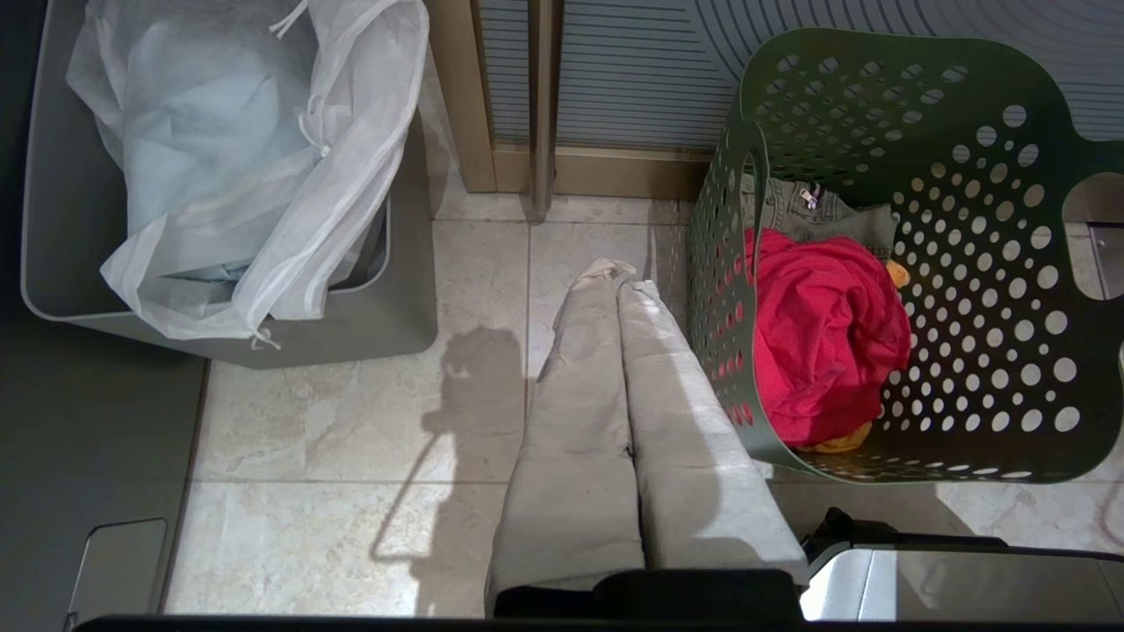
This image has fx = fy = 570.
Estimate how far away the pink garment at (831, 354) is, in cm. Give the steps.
True span ≈ 21.2 cm
Edge pixels: (827, 440), (838, 237)
Span in pixels = sqrt((838 - 827)^2 + (440 - 237)^2) = 203 px
Distance = focal length * true span / span in pixels = 570 * 21.2 / 203 = 59.5 cm
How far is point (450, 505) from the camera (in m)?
0.69
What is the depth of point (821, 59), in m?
0.52
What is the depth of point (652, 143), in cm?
68.2
